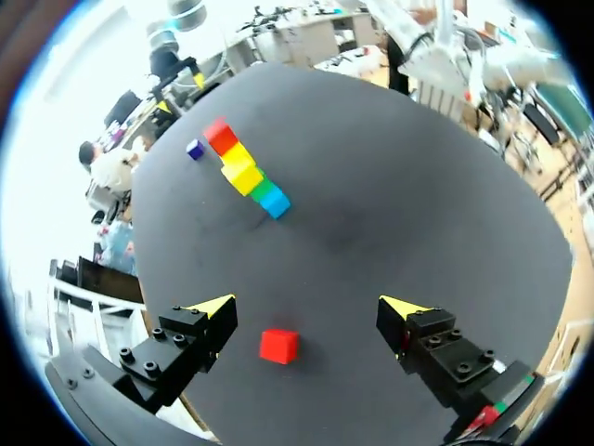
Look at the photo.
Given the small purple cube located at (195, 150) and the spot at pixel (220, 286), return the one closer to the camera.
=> the spot at pixel (220, 286)
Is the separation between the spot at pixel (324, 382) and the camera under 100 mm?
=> no
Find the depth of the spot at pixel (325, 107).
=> about 335 mm
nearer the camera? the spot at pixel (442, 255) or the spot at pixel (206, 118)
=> the spot at pixel (442, 255)
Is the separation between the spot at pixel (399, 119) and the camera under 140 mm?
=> no
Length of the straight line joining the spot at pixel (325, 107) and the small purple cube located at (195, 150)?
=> about 295 mm
